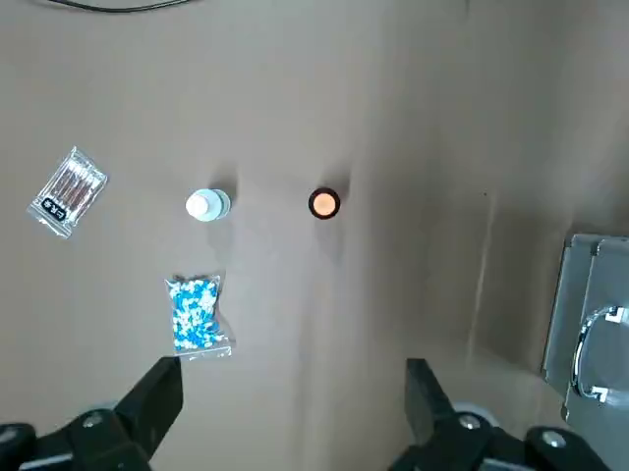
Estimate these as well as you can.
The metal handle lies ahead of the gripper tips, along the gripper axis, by 26.6 centimetres.
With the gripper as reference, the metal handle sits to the right.
